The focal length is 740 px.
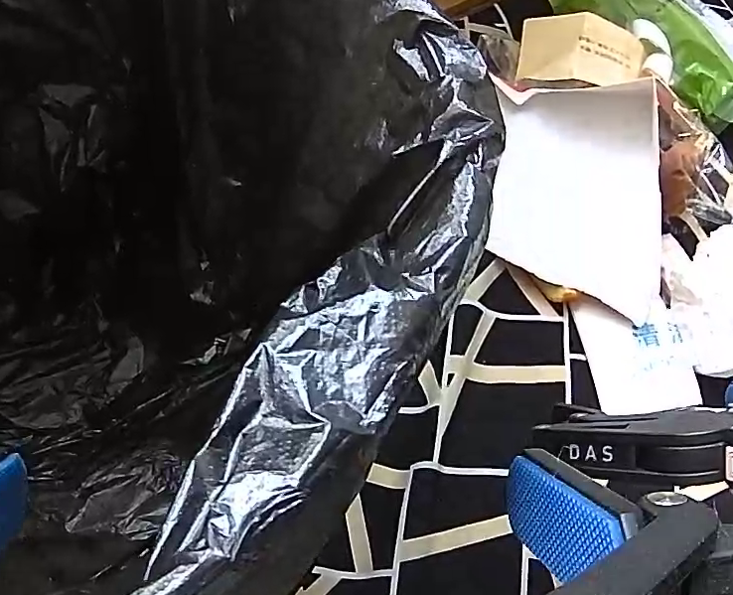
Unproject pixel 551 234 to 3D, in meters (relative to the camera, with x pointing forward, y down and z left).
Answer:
(0.461, -0.040, -0.119)

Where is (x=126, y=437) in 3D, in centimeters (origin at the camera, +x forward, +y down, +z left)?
(35.9, 7.2, 12.2)

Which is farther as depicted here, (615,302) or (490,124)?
(615,302)

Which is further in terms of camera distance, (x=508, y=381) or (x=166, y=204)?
(x=508, y=381)

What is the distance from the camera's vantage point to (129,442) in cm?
35.8

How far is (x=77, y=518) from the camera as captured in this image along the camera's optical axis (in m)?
0.340

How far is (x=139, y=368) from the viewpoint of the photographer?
36.9 centimetres

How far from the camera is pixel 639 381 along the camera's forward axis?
0.436m

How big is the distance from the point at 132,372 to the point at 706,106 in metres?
0.460

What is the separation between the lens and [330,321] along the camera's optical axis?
148mm

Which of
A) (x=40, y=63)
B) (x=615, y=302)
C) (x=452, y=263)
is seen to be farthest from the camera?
(x=615, y=302)

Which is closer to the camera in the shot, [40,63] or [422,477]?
[40,63]

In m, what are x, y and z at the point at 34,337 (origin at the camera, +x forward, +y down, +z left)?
(0.357, 0.021, 0.173)

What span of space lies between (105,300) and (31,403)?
6.8 centimetres

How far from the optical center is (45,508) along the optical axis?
0.340m

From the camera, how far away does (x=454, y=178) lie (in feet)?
0.538

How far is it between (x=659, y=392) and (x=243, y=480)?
14.60 inches

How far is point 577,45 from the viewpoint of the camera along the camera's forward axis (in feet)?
1.668

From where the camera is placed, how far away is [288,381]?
14.1 centimetres

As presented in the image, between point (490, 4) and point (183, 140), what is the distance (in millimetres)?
413

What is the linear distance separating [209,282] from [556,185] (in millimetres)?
243

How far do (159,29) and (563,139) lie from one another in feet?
0.931

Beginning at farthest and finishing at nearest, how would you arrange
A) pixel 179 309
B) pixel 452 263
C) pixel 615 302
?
pixel 615 302
pixel 179 309
pixel 452 263
